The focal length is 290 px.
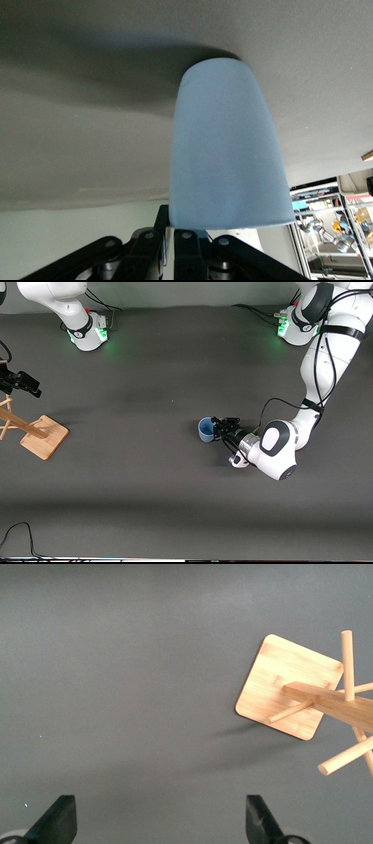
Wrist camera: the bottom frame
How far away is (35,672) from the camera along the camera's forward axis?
0.564m

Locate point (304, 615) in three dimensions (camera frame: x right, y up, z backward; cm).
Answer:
(22.0, 16.6, -54.9)

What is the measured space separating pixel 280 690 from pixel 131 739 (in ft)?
0.997

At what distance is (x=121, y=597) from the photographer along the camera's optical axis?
0.545 metres

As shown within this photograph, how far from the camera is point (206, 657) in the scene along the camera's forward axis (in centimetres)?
56.0

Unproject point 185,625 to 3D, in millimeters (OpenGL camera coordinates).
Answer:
(-3, 149, -552)

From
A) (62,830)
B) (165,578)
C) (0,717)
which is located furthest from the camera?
(0,717)

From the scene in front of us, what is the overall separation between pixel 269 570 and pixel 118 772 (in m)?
0.489

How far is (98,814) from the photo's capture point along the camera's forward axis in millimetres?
602

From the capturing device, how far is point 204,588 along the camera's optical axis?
0.543 m

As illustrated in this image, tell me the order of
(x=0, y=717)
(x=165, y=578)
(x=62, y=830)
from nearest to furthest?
1. (x=62, y=830)
2. (x=165, y=578)
3. (x=0, y=717)

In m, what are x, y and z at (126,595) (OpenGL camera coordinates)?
(-0.115, 0.206, -0.545)

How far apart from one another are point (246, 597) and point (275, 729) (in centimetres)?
25.9

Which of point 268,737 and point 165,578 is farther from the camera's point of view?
point 268,737

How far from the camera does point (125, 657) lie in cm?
56.0

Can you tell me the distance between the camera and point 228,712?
22.59 inches

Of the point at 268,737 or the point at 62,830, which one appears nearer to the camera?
the point at 62,830

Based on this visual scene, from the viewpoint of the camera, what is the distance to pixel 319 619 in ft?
1.805

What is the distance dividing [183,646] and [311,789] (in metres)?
0.386

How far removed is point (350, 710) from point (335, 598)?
1.026ft

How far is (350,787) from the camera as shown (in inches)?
23.36

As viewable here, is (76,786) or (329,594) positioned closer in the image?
(329,594)

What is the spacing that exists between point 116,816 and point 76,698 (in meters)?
0.259
